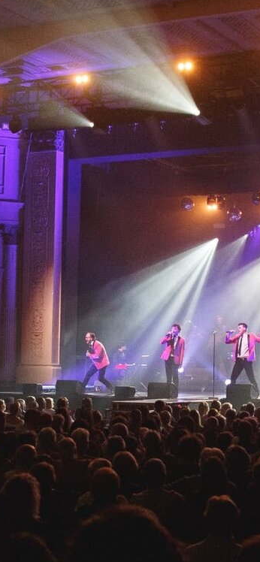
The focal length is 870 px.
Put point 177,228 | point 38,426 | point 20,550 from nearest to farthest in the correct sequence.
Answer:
point 20,550
point 38,426
point 177,228

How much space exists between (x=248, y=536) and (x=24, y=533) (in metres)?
2.64

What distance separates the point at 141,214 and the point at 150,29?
10131mm

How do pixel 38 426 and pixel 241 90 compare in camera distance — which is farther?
pixel 241 90

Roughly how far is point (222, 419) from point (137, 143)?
1106 cm

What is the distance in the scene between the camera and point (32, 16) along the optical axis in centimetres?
1415

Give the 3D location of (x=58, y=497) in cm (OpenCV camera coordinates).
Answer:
(-44, 131, 526)

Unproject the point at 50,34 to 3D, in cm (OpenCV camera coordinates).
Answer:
(-129, -400, 1405)

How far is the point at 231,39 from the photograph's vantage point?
604 inches

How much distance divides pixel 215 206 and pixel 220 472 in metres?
21.1

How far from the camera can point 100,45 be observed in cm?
1570

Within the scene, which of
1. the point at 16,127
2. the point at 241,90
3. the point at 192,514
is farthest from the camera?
the point at 16,127

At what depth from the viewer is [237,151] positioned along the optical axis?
18337mm

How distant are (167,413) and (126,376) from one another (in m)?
13.9

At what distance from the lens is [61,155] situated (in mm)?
20945

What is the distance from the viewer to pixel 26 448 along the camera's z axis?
244 inches

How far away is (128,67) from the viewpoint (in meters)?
16.9

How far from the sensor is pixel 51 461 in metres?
6.52

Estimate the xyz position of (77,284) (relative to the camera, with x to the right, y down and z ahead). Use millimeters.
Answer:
(-1325, 84, 21688)

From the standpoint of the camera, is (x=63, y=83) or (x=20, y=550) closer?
(x=20, y=550)

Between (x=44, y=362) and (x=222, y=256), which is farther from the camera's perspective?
(x=222, y=256)

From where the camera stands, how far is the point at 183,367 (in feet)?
85.7

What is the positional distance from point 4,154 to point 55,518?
55.6ft
